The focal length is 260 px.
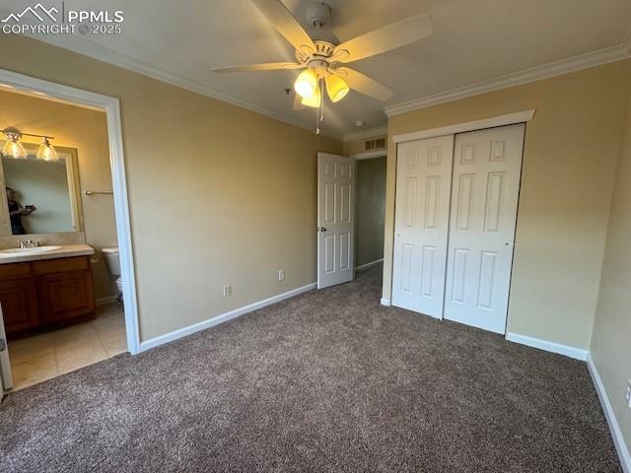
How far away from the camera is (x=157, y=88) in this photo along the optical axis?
2174mm

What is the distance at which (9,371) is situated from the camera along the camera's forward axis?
1.75 meters

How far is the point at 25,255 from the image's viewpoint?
2326 millimetres

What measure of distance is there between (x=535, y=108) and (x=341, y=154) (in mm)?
2523

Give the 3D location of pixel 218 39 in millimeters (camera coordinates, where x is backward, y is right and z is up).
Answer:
(-1748, -665, 1347)

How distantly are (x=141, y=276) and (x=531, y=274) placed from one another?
3454 mm

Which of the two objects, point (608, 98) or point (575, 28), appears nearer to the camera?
point (575, 28)

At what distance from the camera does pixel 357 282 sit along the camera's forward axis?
4.21m

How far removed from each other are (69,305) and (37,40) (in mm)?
2338

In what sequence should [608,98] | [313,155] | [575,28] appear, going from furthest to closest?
[313,155] → [608,98] → [575,28]

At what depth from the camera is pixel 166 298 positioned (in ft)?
7.77

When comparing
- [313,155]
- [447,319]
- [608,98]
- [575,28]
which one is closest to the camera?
[575,28]

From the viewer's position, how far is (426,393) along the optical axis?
1751mm

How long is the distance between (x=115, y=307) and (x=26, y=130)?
84.1 inches

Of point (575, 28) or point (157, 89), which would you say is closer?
point (575, 28)

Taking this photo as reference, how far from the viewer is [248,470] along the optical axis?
4.08ft

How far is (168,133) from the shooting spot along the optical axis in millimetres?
2260

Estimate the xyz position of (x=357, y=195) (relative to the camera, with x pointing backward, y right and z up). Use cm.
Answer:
(-470, 77, 75)

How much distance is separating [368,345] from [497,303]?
137 centimetres

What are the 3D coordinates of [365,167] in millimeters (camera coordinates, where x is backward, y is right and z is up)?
(-4938, 963, 1345)

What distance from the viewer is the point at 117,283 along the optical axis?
311 centimetres

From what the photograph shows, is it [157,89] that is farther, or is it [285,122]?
[285,122]

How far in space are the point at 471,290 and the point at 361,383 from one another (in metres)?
1.63
